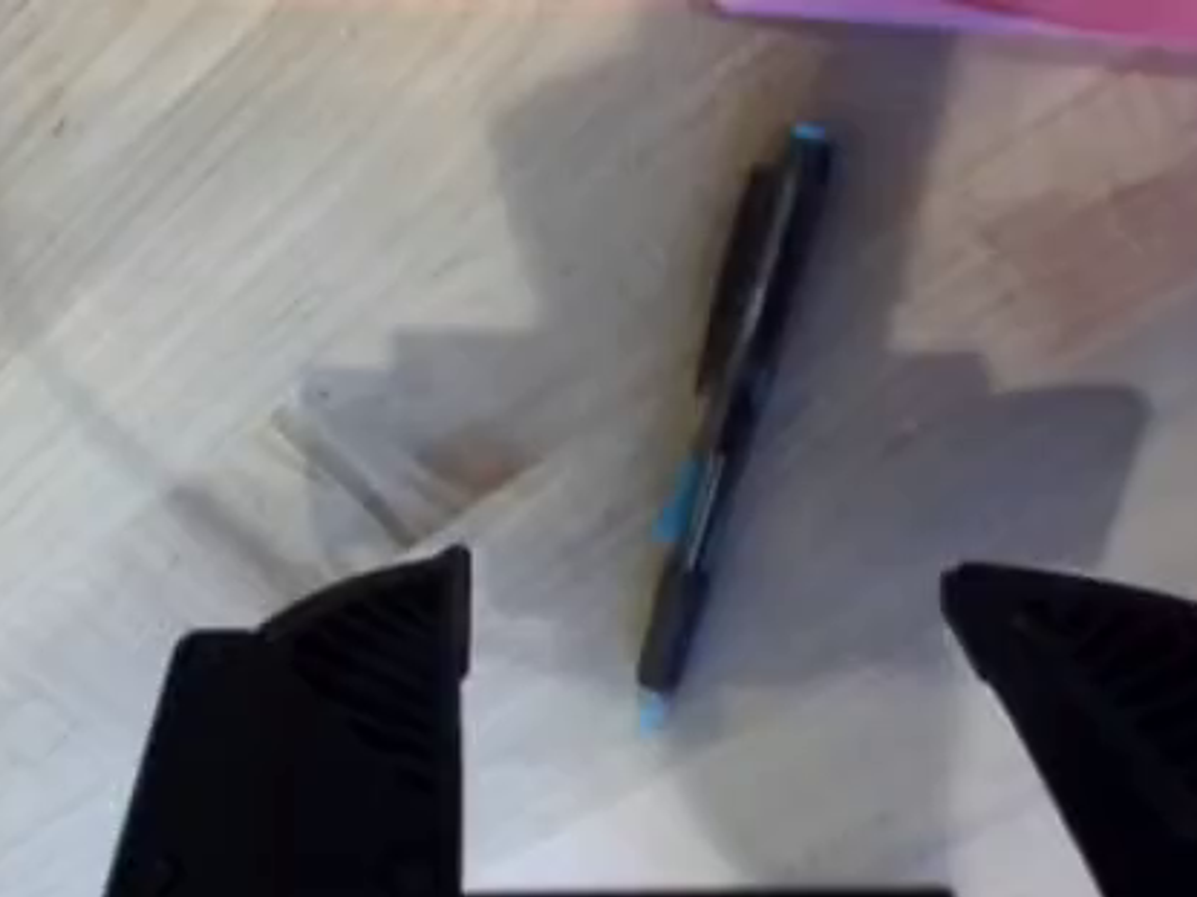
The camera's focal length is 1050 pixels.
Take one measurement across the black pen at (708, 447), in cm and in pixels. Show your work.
True size ≈ 13.0 cm
Edges: (640, 680), (805, 124)
Apparent size = √((805 - 640)² + (680 - 124)²) = 580 px
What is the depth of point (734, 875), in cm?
29.0
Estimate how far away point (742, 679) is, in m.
0.265
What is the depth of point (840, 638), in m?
0.259
